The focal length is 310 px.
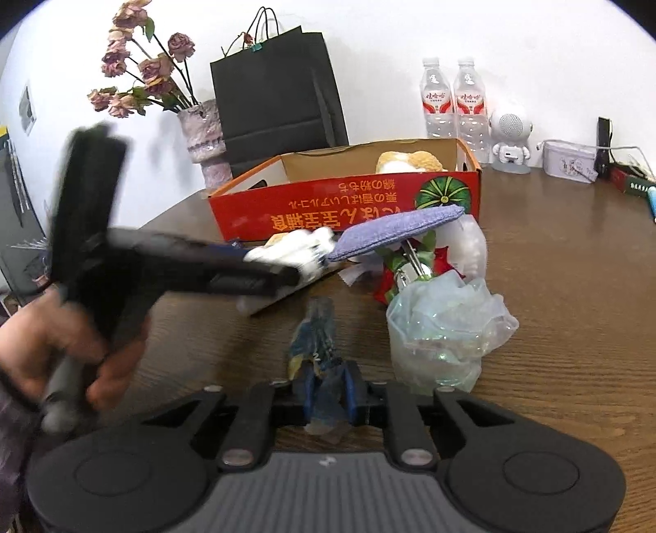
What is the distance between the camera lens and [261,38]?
0.497m

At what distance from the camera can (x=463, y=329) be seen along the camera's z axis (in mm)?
132

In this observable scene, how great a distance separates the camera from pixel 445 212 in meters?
0.176

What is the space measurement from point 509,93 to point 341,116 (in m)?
0.358

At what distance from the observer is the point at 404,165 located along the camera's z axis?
0.375 m

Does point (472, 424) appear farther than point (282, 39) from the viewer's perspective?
No

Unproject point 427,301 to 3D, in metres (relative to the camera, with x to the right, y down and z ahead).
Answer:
(0.049, 0.003, 0.150)

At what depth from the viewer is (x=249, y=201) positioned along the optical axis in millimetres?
340

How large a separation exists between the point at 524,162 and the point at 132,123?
1171mm

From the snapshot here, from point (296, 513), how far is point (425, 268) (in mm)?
175

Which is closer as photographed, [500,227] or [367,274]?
[367,274]

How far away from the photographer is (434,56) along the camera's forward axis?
43.1 centimetres

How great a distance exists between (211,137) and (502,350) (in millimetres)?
706

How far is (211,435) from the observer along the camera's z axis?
0.227ft

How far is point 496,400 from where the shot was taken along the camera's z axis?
0.146 metres

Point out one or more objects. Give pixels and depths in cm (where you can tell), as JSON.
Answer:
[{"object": "black bag", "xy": [279, 90], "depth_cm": 48.6}, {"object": "cloth", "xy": [393, 229], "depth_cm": 18.9}, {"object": "clear plastic bag", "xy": [443, 328]}, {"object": "vase", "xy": [204, 135], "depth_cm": 59.6}, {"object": "blue snack wrapper", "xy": [315, 340]}]

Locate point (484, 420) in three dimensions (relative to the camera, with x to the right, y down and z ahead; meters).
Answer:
(0.043, 0.034, 0.072)

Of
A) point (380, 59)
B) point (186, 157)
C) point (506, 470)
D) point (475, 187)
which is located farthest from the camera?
point (186, 157)
